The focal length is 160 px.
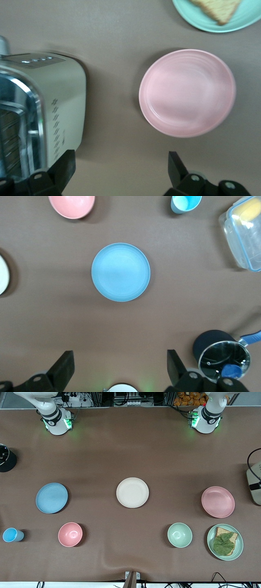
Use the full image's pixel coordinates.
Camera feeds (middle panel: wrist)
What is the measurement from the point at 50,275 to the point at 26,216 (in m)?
0.20

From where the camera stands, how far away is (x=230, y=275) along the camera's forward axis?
0.53 m

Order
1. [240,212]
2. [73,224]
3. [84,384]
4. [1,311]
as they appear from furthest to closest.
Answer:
1. [84,384]
2. [1,311]
3. [73,224]
4. [240,212]

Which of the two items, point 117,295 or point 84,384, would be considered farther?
point 84,384

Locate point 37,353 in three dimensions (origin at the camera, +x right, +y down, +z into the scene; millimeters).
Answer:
(-398, 248, 660)

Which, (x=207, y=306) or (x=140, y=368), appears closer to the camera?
(x=207, y=306)

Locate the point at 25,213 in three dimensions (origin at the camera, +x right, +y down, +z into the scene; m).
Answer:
(-0.355, -0.270, 0.522)

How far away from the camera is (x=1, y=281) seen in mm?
566

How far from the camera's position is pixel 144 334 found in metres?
0.61

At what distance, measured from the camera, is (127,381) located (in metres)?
0.67

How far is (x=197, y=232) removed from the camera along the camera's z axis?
0.51 m

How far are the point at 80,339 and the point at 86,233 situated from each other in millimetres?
403

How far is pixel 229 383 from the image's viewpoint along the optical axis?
93mm

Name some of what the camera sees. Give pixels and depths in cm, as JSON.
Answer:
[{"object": "black pot", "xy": [218, 355], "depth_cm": 54.0}]

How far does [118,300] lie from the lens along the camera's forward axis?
56.1cm

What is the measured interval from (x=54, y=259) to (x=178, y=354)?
58.9 centimetres

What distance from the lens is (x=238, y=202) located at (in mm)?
422
